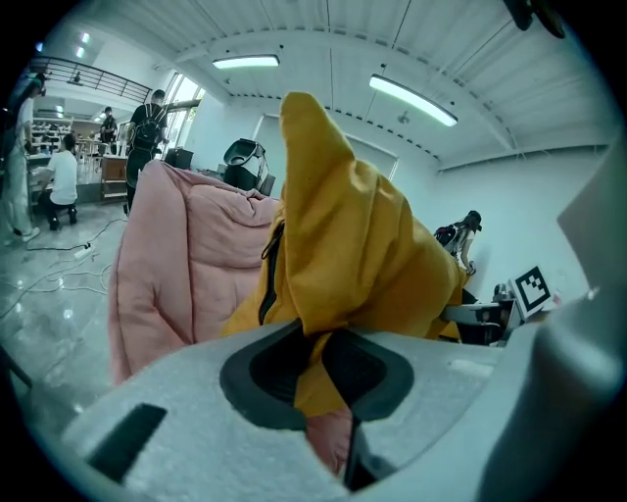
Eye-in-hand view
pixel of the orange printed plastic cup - Not in the image.
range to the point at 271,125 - 9.9 ft.
